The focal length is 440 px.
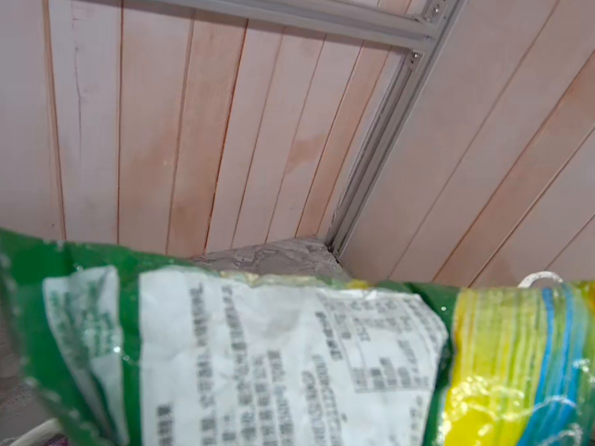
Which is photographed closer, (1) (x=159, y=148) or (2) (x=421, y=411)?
(2) (x=421, y=411)

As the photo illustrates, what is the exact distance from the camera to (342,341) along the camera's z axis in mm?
80

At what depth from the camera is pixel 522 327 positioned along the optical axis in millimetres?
91

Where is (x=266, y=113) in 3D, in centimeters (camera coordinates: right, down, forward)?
(-4.0, -13.3, 62.8)

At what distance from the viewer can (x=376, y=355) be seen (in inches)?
3.15

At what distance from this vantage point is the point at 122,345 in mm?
68

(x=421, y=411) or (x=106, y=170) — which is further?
(x=106, y=170)

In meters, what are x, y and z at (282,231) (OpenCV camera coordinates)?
(-0.026, 0.021, 0.791)

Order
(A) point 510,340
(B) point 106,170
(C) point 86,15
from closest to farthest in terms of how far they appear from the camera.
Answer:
(A) point 510,340 < (C) point 86,15 < (B) point 106,170

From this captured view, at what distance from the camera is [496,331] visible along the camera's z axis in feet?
0.30

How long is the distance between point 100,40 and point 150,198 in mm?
190

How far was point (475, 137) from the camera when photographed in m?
0.64

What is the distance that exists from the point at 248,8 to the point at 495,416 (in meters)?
0.47

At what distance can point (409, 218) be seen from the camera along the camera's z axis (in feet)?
2.44

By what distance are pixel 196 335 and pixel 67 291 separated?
21mm

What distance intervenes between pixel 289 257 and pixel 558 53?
1.545 feet

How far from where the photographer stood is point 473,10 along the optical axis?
0.63m

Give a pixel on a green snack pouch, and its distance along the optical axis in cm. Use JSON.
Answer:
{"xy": [314, 437], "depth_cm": 6.7}
